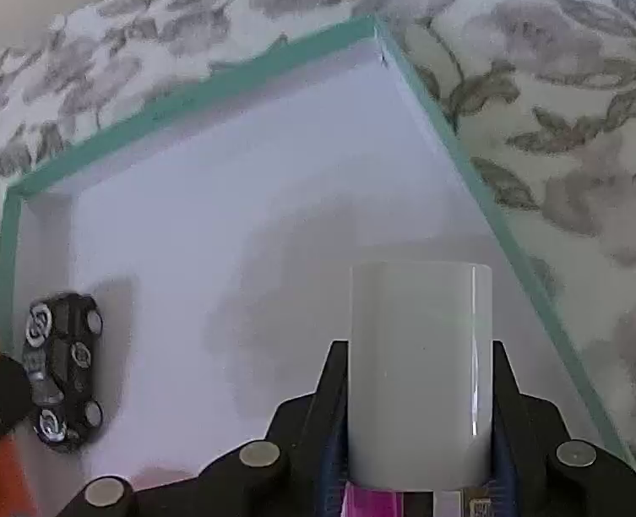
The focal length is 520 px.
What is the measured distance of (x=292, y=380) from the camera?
197 millimetres

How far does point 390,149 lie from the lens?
233 mm

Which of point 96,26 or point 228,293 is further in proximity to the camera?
point 96,26

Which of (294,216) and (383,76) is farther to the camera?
(383,76)

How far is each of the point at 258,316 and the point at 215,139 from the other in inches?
4.16

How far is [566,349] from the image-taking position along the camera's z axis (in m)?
0.148

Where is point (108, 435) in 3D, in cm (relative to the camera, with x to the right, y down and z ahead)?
(-9.5, 7.8, 20.9)

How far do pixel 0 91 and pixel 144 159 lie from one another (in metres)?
0.247

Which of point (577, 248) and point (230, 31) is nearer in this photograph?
point (577, 248)

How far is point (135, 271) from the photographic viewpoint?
0.802ft

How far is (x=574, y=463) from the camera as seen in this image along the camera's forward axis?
0.070m

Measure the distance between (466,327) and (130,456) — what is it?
6.74 inches

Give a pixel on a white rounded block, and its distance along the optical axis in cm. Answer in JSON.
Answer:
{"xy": [419, 371], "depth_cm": 9.1}

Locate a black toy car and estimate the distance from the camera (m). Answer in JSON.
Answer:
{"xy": [62, 368], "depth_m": 0.205}

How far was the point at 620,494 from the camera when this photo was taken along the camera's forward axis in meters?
0.061

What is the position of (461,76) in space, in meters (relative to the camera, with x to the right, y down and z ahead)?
(0.071, -0.093, 0.246)

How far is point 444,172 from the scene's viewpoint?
0.218m

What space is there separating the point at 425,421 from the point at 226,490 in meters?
0.037

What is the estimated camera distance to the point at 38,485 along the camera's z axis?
20.3 cm
